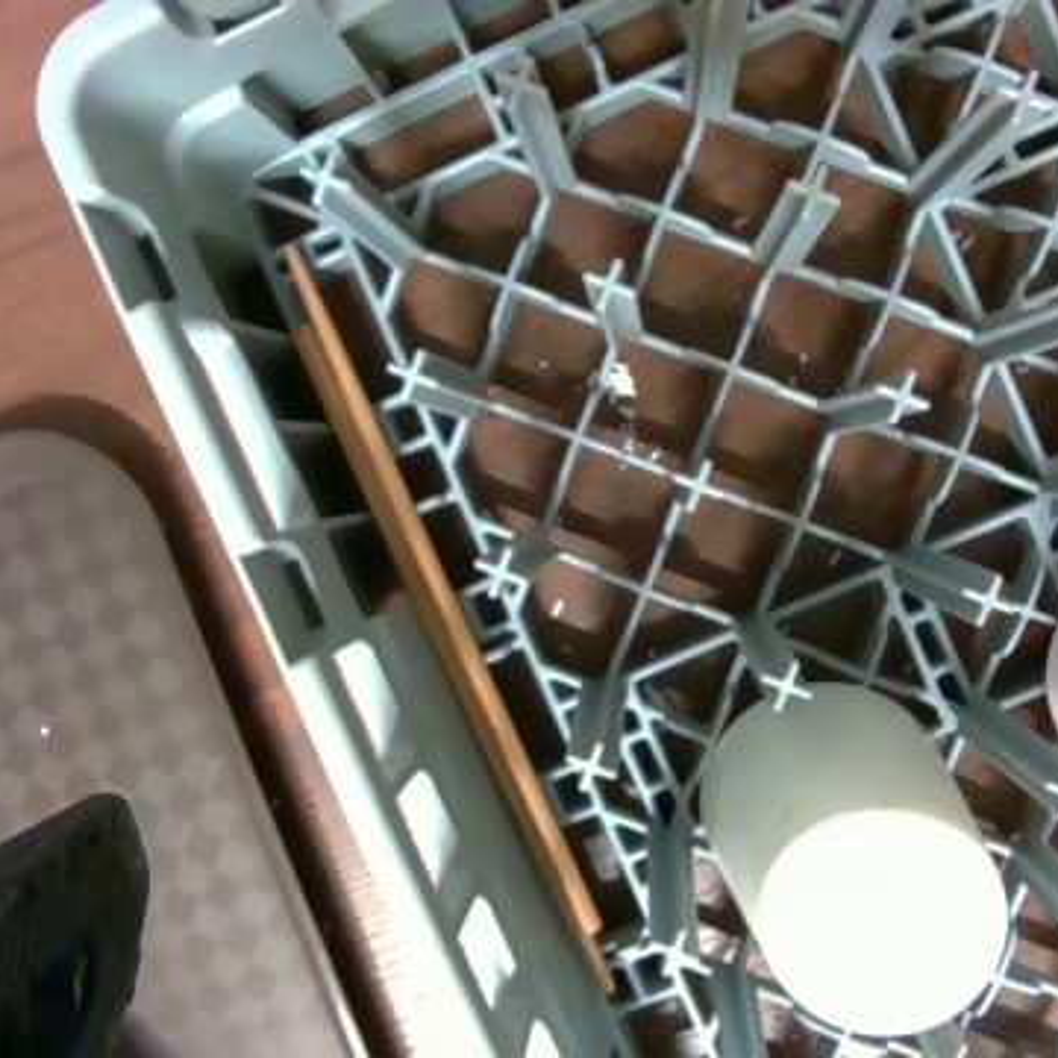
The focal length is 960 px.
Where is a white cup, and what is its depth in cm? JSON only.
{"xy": [841, 853], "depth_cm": 22.0}
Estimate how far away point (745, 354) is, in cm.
31.9
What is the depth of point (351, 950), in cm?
34.0
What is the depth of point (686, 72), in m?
0.30
